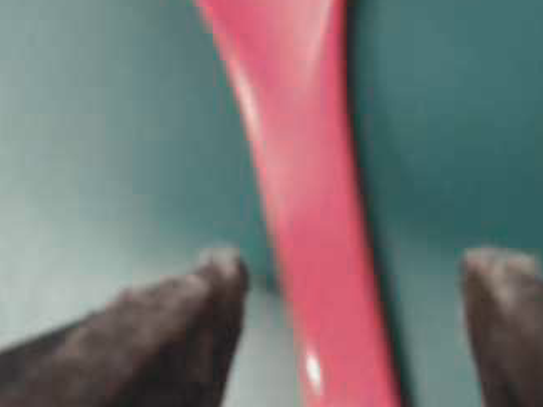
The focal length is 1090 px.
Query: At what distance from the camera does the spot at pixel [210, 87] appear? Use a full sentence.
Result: Measured from the camera, the spot at pixel [210, 87] is 17.8 cm away.
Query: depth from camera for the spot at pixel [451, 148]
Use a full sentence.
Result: The camera is separated from the spot at pixel [451, 148] by 17.7 cm.
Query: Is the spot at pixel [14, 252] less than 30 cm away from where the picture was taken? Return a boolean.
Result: True
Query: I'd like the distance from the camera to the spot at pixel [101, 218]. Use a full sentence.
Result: As far as I can tell, the spot at pixel [101, 218] is 18.5 cm from the camera.
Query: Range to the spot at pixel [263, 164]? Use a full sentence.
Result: The spot at pixel [263, 164] has a depth from the camera of 17.5 cm.
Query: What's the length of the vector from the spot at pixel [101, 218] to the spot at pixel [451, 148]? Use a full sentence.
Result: As the crow flies, the spot at pixel [101, 218] to the spot at pixel [451, 148] is 5.9 cm.
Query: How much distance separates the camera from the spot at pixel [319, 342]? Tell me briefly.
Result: The depth of the spot at pixel [319, 342] is 18.1 cm.
